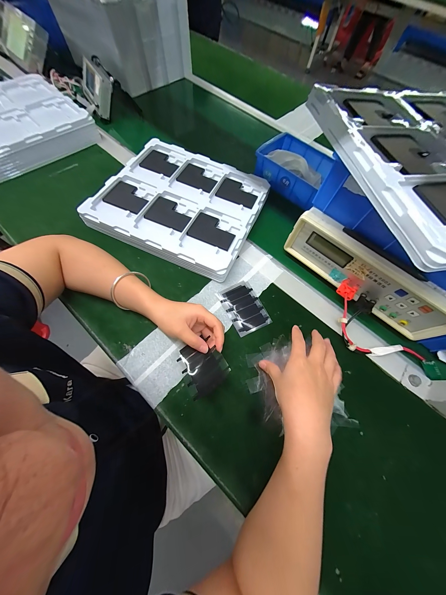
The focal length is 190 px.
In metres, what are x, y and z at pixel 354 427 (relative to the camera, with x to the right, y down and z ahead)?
(0.200, 0.198, 0.291)

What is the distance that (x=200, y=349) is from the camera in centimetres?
27.7

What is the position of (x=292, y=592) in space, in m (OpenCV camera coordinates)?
(0.064, 0.270, 0.176)

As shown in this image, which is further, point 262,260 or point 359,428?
point 262,260

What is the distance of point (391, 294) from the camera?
1.038ft

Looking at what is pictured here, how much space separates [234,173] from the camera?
0.457 m

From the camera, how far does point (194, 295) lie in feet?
1.181

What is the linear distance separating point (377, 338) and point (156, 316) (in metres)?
0.396

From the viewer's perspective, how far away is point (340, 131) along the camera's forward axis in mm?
246

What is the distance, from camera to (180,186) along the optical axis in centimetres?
43.6

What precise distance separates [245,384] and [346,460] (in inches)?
6.77

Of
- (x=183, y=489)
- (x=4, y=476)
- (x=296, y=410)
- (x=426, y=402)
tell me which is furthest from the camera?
(x=183, y=489)

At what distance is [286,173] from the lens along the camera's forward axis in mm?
446

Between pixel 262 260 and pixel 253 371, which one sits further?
pixel 262 260

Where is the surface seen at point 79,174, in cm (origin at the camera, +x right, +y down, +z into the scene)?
(-34.9, -29.8, 46.5)

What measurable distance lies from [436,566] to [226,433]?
11.45 inches

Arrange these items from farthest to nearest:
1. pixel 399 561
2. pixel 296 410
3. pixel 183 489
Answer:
pixel 183 489
pixel 399 561
pixel 296 410

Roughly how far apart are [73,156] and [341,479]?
2.794 feet

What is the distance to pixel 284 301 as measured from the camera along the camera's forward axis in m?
0.371

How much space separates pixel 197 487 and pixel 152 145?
81.2 cm

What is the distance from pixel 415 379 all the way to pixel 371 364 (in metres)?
0.070

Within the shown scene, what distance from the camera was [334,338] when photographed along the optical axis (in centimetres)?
34.5

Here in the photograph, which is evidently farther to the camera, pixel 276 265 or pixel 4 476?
pixel 276 265
